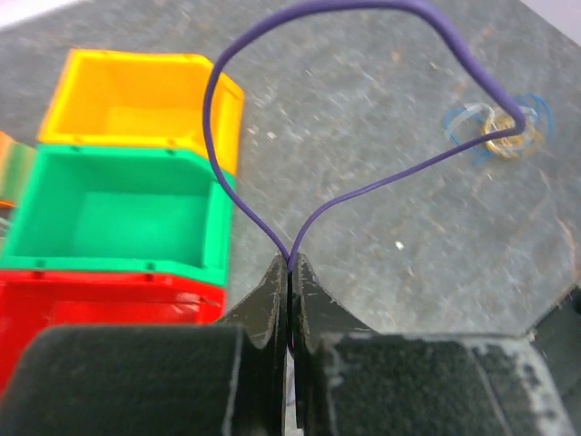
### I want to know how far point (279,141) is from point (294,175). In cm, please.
5.2

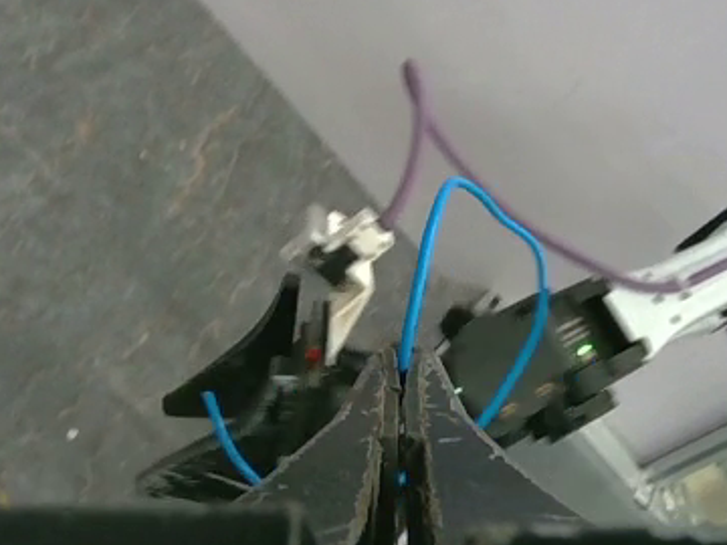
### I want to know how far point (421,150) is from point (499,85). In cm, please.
11.5

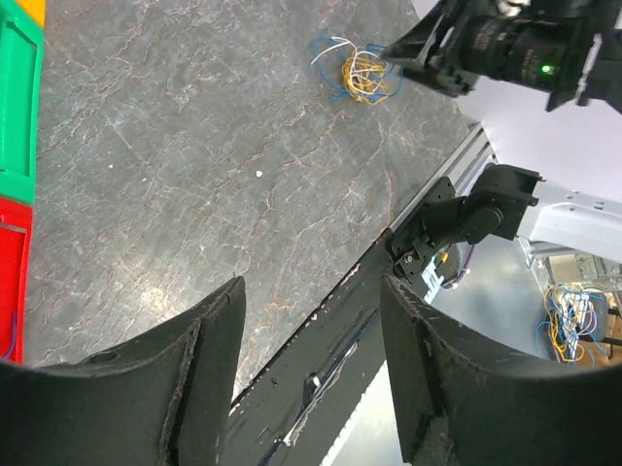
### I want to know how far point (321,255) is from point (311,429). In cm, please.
17.6

